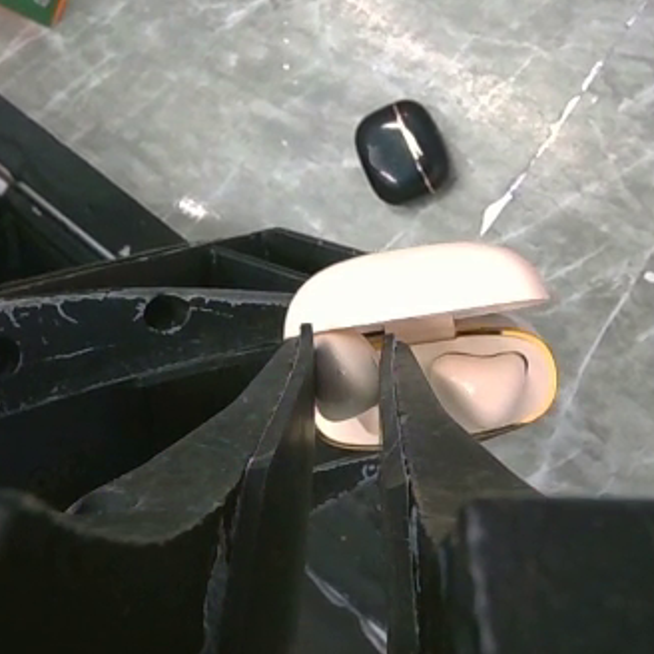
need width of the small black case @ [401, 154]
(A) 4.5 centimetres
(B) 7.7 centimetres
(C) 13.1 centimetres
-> (A) 4.5 centimetres
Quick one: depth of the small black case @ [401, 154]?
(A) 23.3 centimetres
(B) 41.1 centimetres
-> (B) 41.1 centimetres
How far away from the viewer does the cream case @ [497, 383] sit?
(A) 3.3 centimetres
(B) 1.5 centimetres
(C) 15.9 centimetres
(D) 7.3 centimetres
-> (C) 15.9 centimetres
